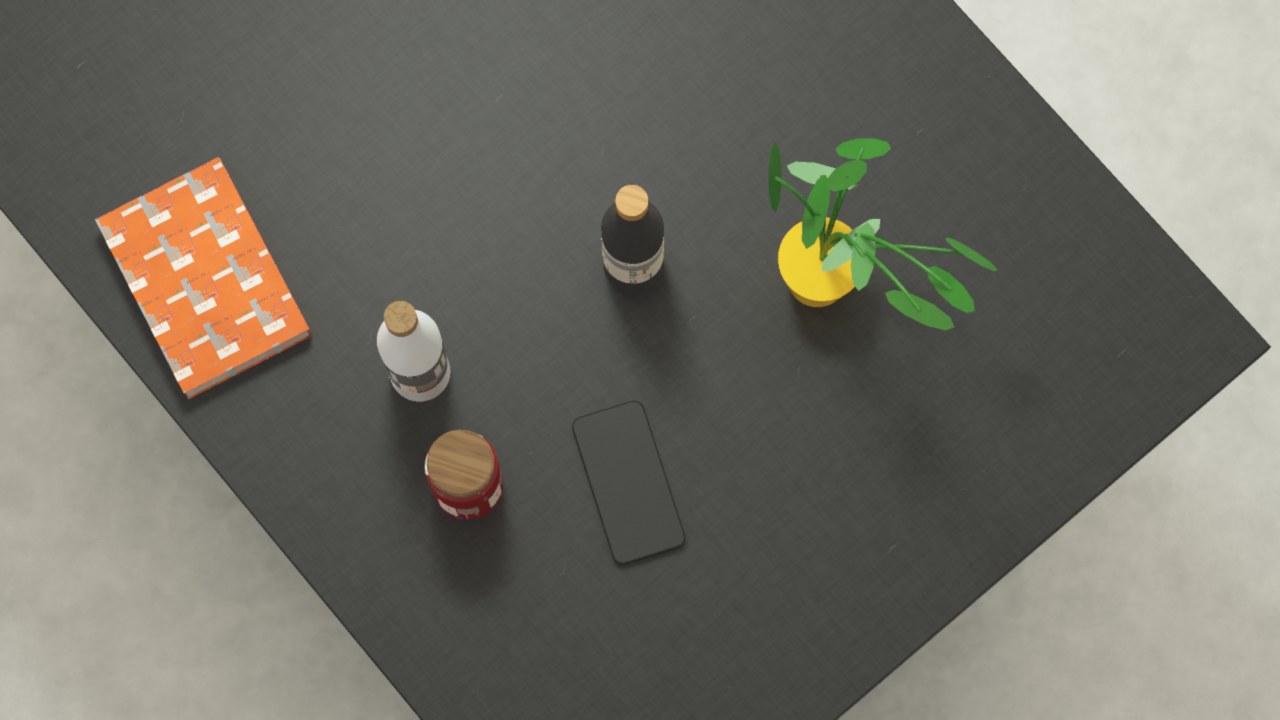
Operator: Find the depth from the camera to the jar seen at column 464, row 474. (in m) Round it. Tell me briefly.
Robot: It's roughly 2.7 m from the lens.
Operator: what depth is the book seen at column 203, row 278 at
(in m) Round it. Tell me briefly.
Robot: I'd say 2.8 m.
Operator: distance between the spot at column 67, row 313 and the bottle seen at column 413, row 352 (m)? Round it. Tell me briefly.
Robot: Roughly 1.1 m in a straight line.
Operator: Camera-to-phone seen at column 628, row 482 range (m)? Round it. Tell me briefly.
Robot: 2.8 m or so.
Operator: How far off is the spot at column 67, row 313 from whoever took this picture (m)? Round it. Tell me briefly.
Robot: 3.6 m.
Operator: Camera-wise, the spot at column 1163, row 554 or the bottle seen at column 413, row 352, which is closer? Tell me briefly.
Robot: The bottle seen at column 413, row 352 is nearer.
